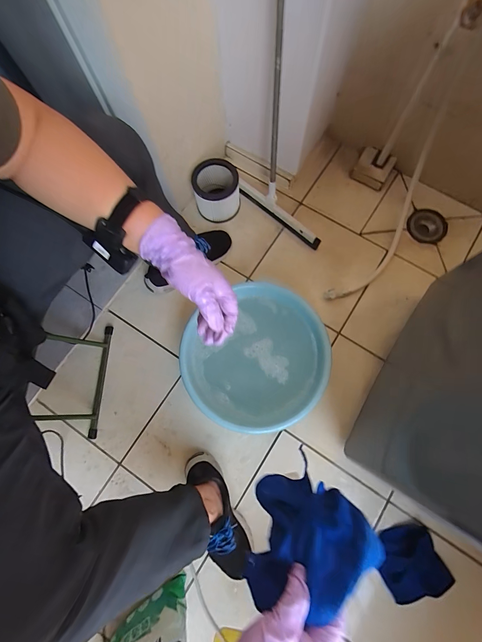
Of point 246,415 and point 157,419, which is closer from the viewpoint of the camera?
point 246,415

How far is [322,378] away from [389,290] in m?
0.332

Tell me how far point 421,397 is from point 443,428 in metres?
0.076

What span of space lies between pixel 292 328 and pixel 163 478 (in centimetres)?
50.2

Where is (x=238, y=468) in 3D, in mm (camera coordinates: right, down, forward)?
(-5, 373, 738)

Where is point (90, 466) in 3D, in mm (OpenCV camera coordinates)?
(-389, 375, 757)

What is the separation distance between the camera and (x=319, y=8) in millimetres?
367

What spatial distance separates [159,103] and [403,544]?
1.340 meters

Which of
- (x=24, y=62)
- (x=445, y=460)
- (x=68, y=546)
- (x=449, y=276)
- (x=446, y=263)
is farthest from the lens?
(x=446, y=263)

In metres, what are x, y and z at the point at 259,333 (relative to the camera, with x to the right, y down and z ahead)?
(0.048, 0.033, 0.749)

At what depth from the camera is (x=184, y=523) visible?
0.520 metres

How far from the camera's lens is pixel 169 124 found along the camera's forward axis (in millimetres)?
932

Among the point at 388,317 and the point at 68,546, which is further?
the point at 388,317

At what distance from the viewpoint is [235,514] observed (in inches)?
27.76

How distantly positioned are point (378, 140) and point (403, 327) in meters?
0.554

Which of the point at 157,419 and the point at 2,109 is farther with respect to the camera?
the point at 157,419

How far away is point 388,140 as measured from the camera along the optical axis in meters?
0.859

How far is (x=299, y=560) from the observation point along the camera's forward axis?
314 mm

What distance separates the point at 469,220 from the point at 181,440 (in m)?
1.047

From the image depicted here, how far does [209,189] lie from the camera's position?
0.879 meters

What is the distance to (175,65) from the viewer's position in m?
0.761

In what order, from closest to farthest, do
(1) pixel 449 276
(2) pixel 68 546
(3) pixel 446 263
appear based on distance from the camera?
(2) pixel 68 546, (1) pixel 449 276, (3) pixel 446 263

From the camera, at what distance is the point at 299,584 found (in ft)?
0.981
